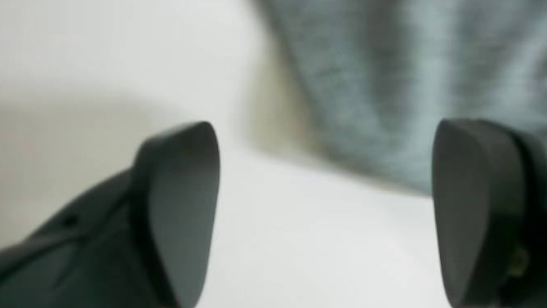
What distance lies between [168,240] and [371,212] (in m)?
0.11

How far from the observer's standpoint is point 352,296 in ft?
0.56

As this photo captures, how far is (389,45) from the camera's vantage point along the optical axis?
0.19m

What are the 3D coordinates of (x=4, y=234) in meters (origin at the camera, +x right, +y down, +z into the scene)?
(-0.100, 0.031, 0.182)

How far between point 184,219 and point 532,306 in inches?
2.86

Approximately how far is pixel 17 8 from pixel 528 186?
203 mm

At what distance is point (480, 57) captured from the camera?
0.598 feet

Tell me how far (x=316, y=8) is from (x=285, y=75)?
32 mm

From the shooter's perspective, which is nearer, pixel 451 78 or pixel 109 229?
pixel 109 229

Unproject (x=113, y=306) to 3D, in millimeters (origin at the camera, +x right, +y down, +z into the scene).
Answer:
(-28, 27, 82)

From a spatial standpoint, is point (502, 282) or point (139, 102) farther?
point (139, 102)

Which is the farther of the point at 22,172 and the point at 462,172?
the point at 22,172

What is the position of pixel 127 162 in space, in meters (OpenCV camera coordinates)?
(-0.056, 0.004, 0.185)

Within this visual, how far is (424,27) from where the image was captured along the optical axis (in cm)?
18.7

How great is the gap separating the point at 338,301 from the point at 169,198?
105mm

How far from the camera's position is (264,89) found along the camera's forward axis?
0.616ft

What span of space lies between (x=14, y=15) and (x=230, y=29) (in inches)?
3.38

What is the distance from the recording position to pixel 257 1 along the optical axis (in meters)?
0.19

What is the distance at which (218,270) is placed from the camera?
0.18 meters

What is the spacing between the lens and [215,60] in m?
0.19

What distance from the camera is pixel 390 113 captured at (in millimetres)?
182
